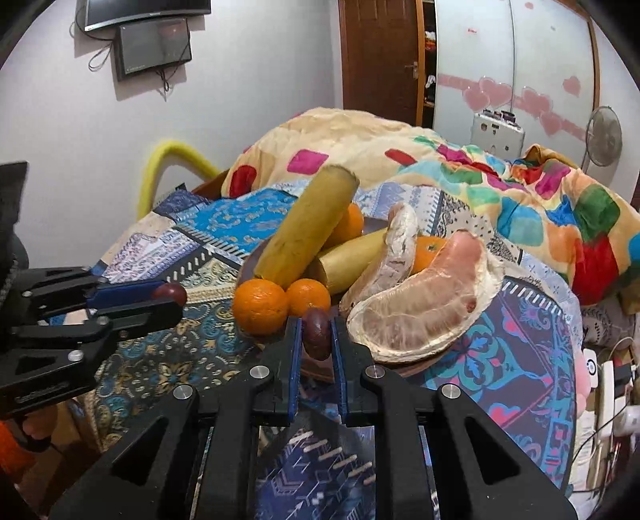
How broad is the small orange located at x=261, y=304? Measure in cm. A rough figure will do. Approximately 4 centimeters
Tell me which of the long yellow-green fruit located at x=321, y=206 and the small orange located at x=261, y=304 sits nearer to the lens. The small orange
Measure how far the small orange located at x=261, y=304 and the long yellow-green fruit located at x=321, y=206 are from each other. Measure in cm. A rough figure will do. Approximately 8 centimeters
